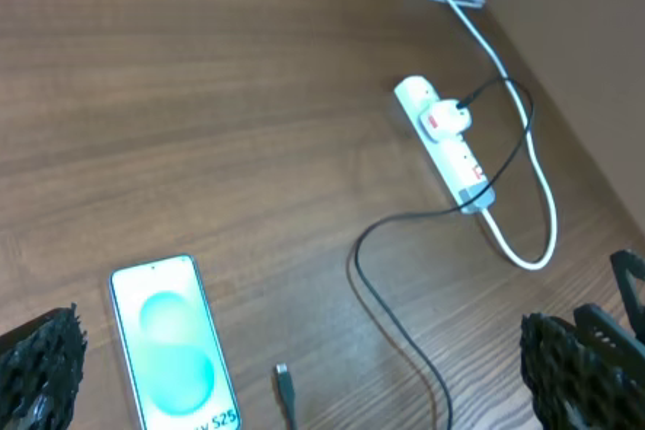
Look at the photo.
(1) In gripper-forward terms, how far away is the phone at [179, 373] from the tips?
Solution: ~18.5 centimetres
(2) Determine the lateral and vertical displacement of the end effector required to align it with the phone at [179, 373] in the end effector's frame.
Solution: 10.1 centimetres left, 23.0 centimetres down
